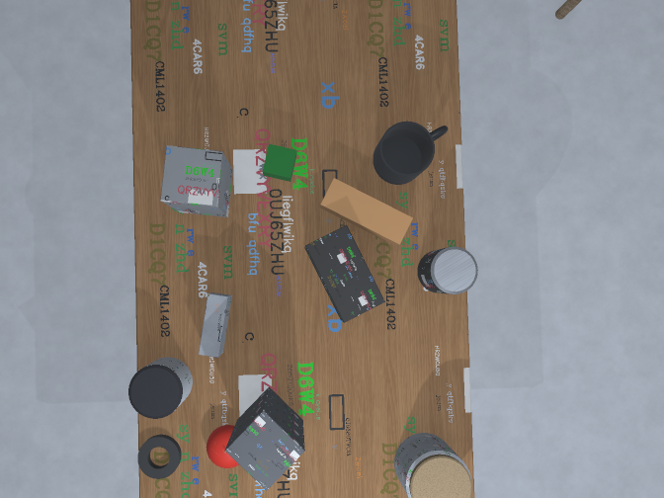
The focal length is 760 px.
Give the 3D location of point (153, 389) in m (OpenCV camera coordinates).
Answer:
(-0.243, 0.192, 1.037)

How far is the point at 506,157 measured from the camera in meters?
2.094

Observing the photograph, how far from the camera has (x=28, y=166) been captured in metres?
2.028

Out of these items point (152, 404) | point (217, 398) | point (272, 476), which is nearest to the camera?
point (272, 476)

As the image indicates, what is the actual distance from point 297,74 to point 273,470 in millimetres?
592

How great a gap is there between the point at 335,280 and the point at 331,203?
0.118 m

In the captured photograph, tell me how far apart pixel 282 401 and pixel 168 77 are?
0.522 meters

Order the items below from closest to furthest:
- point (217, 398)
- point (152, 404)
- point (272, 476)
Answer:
point (272, 476) < point (152, 404) < point (217, 398)

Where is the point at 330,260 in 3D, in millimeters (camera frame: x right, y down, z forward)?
(-2, 16, 1086)

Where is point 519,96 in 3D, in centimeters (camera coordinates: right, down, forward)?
(51.5, -41.9, 210.3)

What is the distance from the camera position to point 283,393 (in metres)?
1.154

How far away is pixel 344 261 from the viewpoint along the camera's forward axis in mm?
1087

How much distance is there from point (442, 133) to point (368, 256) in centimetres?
21.5

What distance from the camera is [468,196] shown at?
208.5cm

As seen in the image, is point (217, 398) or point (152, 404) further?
point (217, 398)

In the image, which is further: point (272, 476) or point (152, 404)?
point (152, 404)

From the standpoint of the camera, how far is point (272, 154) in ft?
3.693

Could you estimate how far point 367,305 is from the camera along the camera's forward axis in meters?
1.086

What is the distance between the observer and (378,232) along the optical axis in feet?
3.690

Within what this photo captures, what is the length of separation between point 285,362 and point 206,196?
1.010 ft

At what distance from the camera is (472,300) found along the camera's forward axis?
2.073 meters

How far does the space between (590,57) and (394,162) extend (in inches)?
47.08
